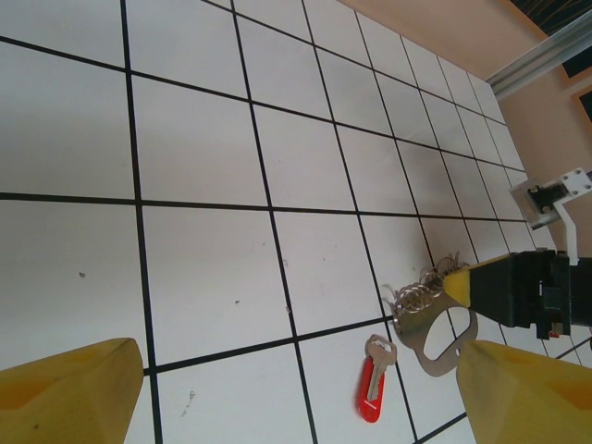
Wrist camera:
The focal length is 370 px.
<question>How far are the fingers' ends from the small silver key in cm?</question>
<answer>23.0 cm</answer>
